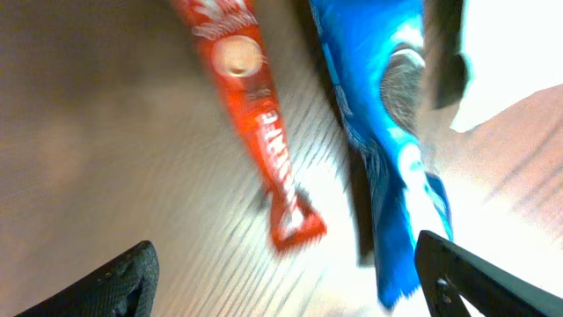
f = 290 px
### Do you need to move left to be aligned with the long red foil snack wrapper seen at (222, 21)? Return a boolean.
true

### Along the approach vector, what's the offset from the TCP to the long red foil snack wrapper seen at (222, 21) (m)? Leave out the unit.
0.069

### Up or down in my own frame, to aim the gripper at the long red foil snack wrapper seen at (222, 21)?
up

